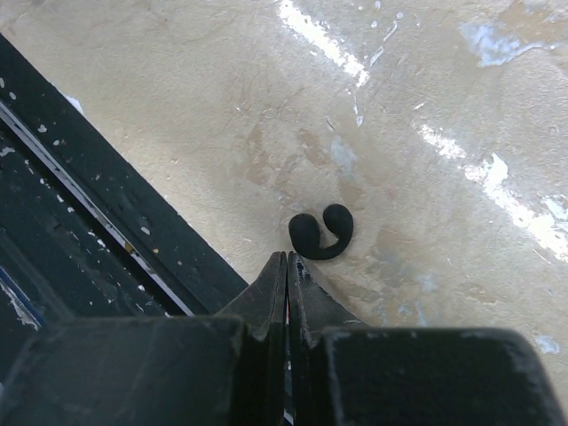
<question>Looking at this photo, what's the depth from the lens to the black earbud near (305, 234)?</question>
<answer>about 5.8 in</answer>
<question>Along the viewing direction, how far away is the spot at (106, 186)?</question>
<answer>about 7.3 in</answer>
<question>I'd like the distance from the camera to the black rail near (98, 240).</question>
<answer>about 7.1 in</answer>
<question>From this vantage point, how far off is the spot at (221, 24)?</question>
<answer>about 6.2 in</answer>
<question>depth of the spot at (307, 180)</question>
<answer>about 6.0 in</answer>
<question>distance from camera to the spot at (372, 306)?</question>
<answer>about 5.9 in</answer>
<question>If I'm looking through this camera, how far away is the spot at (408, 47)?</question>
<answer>about 5.4 in</answer>
